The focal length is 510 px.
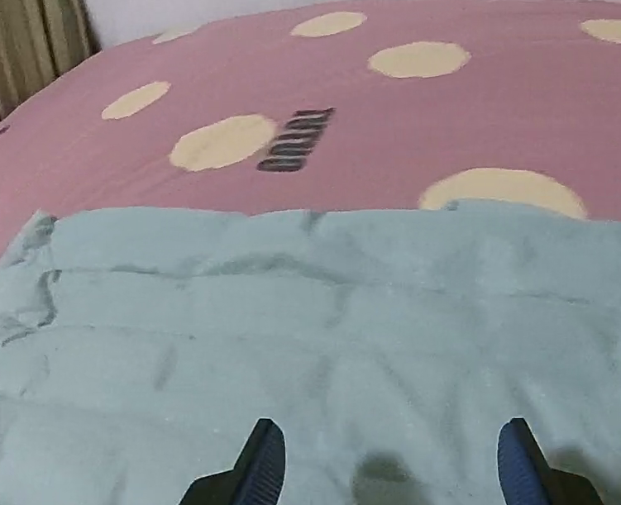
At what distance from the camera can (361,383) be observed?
0.178 metres

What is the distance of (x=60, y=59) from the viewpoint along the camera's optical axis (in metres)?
0.994

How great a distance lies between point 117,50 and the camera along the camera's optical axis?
3.182ft

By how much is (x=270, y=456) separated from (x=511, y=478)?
53mm

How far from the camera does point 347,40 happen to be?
2.041 feet

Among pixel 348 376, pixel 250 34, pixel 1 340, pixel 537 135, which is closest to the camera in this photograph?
pixel 348 376

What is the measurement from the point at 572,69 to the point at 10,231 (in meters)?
0.603

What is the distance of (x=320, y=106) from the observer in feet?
1.595

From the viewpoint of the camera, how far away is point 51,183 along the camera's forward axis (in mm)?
542

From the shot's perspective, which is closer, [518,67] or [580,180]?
[580,180]

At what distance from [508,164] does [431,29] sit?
1.059ft

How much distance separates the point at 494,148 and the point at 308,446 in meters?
0.289

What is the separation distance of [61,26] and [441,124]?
95.9 centimetres

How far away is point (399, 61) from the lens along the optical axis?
530 mm

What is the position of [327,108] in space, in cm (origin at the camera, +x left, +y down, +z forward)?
(-1.4, -13.7, 47.9)

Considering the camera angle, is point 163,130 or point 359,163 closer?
point 359,163

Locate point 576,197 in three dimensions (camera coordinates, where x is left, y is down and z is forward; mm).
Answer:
(-174, -40, 308)

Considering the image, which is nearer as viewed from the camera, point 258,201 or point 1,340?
point 1,340

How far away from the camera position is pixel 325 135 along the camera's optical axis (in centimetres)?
43.9

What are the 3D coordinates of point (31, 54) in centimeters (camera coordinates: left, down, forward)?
(60.3, -43.2, 92.2)

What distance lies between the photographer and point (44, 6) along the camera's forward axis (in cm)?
91.5

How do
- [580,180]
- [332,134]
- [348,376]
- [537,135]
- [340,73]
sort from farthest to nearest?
1. [340,73]
2. [332,134]
3. [537,135]
4. [580,180]
5. [348,376]

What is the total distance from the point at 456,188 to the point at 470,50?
26.4cm
